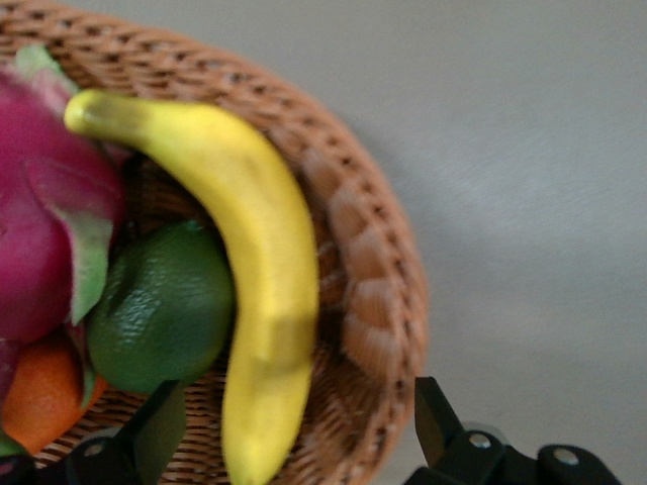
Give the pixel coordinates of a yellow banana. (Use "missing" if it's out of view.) 252,231
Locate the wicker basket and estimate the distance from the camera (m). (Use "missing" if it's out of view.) 374,303, 0.18 meters
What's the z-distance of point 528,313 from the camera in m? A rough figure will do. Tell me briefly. Approximately 0.24 meters.
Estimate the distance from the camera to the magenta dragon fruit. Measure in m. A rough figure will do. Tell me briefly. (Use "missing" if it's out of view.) 0.14 meters.
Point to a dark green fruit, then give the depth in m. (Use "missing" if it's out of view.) 161,313, 0.17 meters
